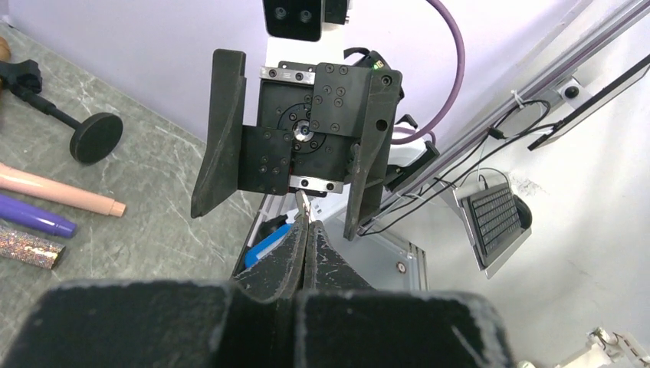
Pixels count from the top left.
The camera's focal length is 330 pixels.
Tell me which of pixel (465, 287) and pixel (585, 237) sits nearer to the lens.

Pixel (585, 237)

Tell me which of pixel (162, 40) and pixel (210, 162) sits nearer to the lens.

Pixel (210, 162)

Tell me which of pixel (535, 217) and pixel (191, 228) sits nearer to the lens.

Pixel (191, 228)

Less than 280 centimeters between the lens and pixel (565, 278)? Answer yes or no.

Yes

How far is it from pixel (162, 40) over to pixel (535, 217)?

~123.5 centimeters

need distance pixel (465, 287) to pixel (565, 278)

~38.4 centimeters

